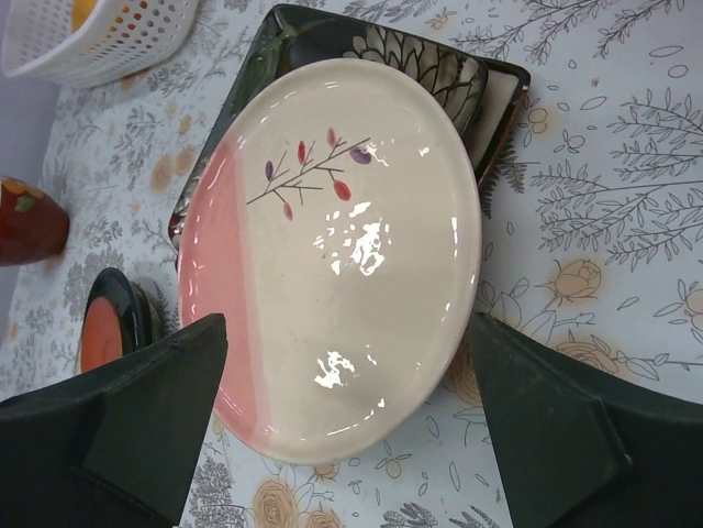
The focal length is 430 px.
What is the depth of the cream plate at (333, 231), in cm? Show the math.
Real size ≈ 20.0 cm
Edges: (296, 462), (363, 60)
Size in pixels = sqrt((363 - 296)^2 + (462 - 60)^2) = 408 px
Distance = focal length * real size / size in pixels = 430 * 20.0 / 408 = 21.1 cm
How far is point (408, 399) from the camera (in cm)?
17.5
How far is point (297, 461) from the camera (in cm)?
20.7
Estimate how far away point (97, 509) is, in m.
0.075
